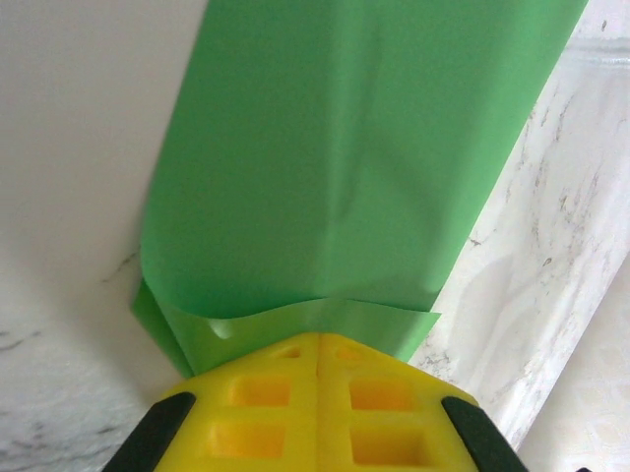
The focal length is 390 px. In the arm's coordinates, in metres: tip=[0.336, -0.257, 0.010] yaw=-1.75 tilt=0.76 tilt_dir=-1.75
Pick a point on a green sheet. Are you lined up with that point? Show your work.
Green sheet: pixel (342, 135)
Spot straight below the gripper: (317, 353)
Offset right in the picture ~ 0.005 m
Offset up in the picture ~ 0.054 m
Picture right, in the arm's axes = (cos(yaw), sin(yaw)) = (cos(-1.75), sin(-1.75)) = (-0.178, -0.984)
Picture up, in the arm's axes = (-sin(yaw), cos(yaw)) = (0.984, -0.178)
Move = offset right * picture right + offset up * picture up = 0.005 * (-0.178, -0.984) + 0.054 * (0.984, -0.178) = (0.052, -0.015) m
Target = tip + move = (0.336, -0.257) + (0.052, -0.015) = (0.388, -0.272) m
Length of the move = sqrt(0.052**2 + (-0.015)**2) = 0.054 m
Lined up (within 0.02 m)? 0.054 >= 0.02, so no
